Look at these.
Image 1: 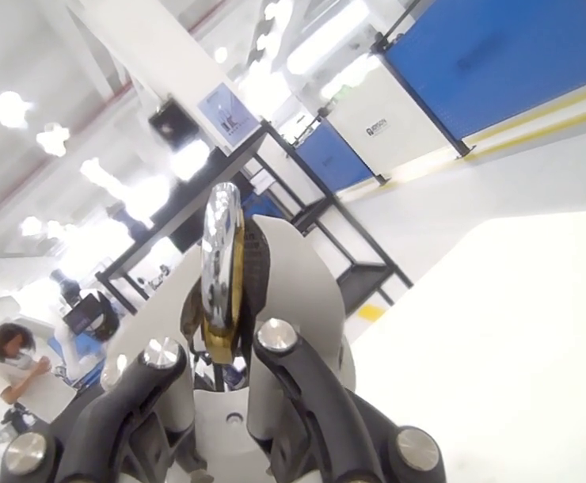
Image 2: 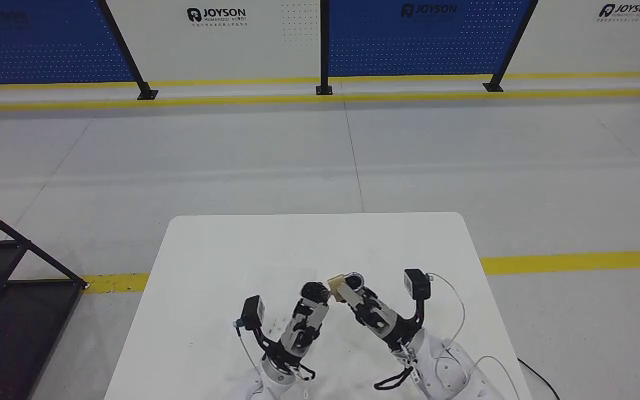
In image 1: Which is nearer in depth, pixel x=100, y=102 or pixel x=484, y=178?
Pixel x=484, y=178.
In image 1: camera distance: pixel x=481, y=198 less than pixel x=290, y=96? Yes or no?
Yes.
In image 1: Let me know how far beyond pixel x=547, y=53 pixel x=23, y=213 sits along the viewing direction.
8.6 feet.
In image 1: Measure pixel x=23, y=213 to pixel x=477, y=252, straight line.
19.0 feet.
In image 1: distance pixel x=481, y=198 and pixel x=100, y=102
14.5 feet.
